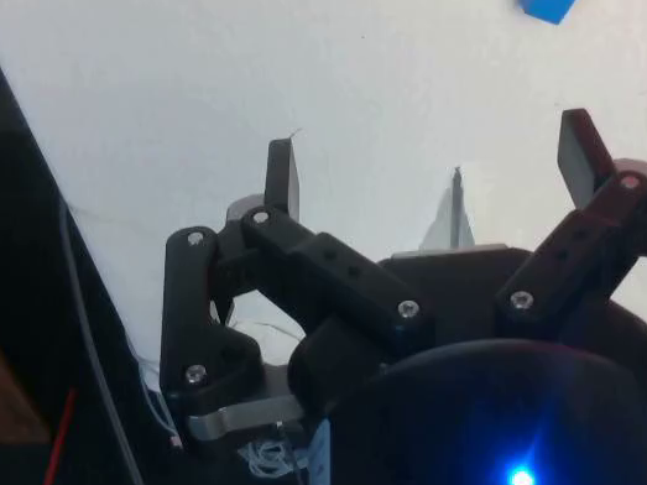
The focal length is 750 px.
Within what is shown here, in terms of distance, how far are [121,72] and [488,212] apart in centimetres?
35.9

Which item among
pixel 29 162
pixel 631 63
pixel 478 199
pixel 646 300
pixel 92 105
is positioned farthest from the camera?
pixel 29 162

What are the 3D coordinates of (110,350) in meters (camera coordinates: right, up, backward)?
(-0.366, -0.186, -1.297)

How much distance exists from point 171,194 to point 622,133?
0.414 meters

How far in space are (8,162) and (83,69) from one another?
1.159m

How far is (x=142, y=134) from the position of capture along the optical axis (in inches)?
26.48

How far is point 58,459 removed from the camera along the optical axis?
1165 millimetres

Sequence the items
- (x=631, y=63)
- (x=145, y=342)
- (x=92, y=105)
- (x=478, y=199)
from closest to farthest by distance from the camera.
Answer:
1. (x=631, y=63)
2. (x=92, y=105)
3. (x=478, y=199)
4. (x=145, y=342)

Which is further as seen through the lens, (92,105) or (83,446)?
(83,446)

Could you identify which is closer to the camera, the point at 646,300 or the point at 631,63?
the point at 631,63

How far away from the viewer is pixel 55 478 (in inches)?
45.42

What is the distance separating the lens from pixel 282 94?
63.5 centimetres

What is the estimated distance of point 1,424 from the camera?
1.087 meters

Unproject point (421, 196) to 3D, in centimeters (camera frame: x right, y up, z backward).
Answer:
(9.3, 4.4, -71.4)

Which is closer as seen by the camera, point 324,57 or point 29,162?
point 324,57

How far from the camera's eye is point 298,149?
2.222ft

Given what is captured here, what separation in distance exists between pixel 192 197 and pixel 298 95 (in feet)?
0.526

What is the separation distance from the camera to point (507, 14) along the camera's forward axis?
1.888 ft

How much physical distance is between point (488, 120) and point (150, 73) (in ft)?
0.946

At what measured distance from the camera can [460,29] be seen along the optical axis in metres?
0.586

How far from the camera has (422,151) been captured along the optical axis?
2.217 ft

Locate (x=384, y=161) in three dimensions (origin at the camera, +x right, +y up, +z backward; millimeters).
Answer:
(55, 74, -685)

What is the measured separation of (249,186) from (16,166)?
1141 mm
